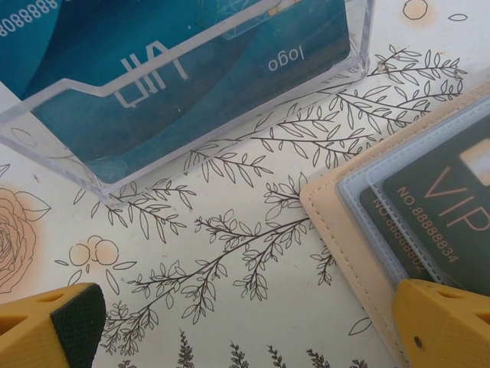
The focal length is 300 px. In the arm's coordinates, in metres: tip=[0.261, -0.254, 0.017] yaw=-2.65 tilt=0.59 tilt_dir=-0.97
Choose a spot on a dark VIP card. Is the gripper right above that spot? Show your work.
Dark VIP card: at (452, 202)
Where the gripper would land: (250, 290)
Error right in the picture ≈ 0.061 m
Error up in the picture ≈ 0.027 m
Picture right, in the arm's axes = (cos(yaw), sin(yaw)) = (cos(-2.65), sin(-2.65)) = (-0.882, -0.472)
Picture up, in the arm's axes = (-sin(yaw), cos(yaw)) = (0.472, -0.882)
Move = error right × picture right + error up × picture up = 0.061 × (-0.882, -0.472) + 0.027 × (0.472, -0.882) = (-0.041, -0.053) m
New position = tip + move = (0.261, -0.254) + (-0.041, -0.053) = (0.220, -0.307) m
Distance to move = √((-0.041)² + (-0.053)²) = 0.067 m
Lined up (within 0.02 m)? 0.067 ≥ 0.02, so no
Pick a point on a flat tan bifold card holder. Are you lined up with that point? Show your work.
Flat tan bifold card holder: at (341, 231)
Where the gripper would land: (250, 290)
Error right in the picture ≈ 0.031 m
Error up in the picture ≈ 0.020 m
Picture right, in the arm's axes = (cos(yaw), sin(yaw)) = (cos(-2.65), sin(-2.65)) = (-0.882, -0.472)
Picture up, in the arm's axes = (-sin(yaw), cos(yaw)) = (0.472, -0.882)
Move = error right × picture right + error up × picture up = 0.031 × (-0.882, -0.472) + 0.020 × (0.472, -0.882) = (-0.018, -0.032) m
New position = tip + move = (0.261, -0.254) + (-0.018, -0.032) = (0.243, -0.286) m
Distance to move = √((-0.018)² + (-0.032)²) = 0.037 m
Lined up (within 0.02 m)? 0.037 ≥ 0.02, so no
